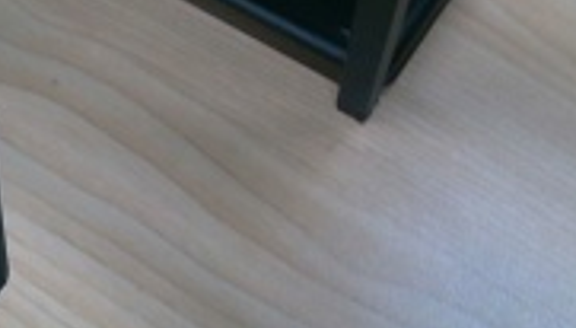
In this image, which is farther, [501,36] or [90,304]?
[501,36]

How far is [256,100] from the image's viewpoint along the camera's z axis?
0.680 feet

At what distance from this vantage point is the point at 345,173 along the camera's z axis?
197mm

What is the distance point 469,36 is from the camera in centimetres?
22.2

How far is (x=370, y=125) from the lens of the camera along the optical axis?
0.204 meters

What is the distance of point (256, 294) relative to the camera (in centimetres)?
17.9

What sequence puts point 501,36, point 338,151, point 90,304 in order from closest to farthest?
point 90,304, point 338,151, point 501,36

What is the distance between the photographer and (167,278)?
180mm

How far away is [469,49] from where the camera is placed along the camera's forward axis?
8.65 inches

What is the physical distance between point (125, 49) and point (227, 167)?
0.054m

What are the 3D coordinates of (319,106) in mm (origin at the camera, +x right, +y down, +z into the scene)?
(9, -17, 207)

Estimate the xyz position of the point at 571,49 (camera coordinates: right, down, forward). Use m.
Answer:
(0.089, -0.036, 0.222)

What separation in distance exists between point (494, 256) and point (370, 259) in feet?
0.107

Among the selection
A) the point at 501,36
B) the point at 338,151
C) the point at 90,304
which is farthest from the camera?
the point at 501,36

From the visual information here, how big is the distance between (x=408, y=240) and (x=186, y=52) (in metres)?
0.088

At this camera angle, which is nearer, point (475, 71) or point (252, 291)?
point (252, 291)

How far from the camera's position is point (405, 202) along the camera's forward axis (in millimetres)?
193

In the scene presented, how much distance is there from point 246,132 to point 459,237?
2.58 inches

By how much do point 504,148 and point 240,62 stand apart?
82 millimetres

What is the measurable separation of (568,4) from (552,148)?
5.8 cm

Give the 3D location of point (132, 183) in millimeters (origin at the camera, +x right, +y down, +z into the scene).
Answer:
(-44, 5, 192)

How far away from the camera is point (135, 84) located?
20.8 cm
